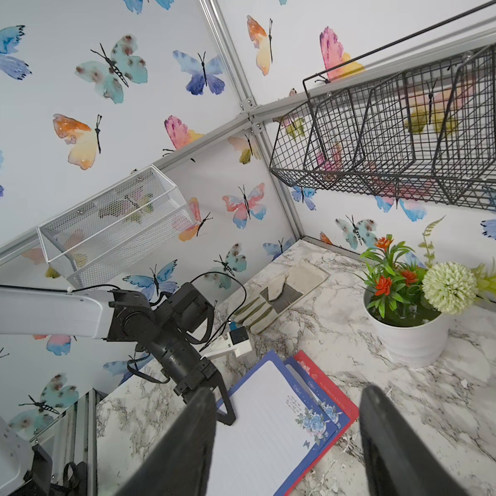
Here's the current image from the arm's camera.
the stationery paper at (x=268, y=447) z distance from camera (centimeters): 44.5
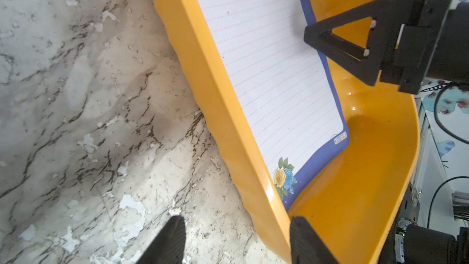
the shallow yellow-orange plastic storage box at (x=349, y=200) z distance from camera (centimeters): 20.9
